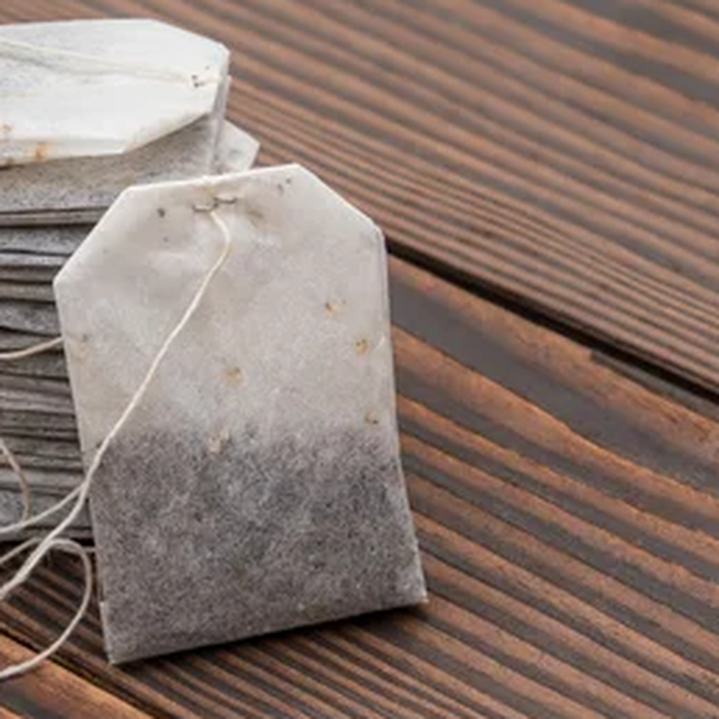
In the comparison between the surface at (413, 126) and the tea bag located at (15, 185), the closer to the camera is the tea bag located at (15, 185).
In the comparison between the surface at (675, 140) and the tea bag paper envelope located at (235, 413), the closer to the camera is the tea bag paper envelope located at (235, 413).
The depth of the surface at (218, 372) is 472 mm.
From where the picture was taken, the surface at (96, 271) is about 461 mm away.
Measured in 3D, the distance from the tea bag paper envelope located at (235, 413) to the tea bag located at (15, 185) is 42 mm.
The direct distance between the surface at (96, 271) and the surface at (675, 140) works out to 143 mm.
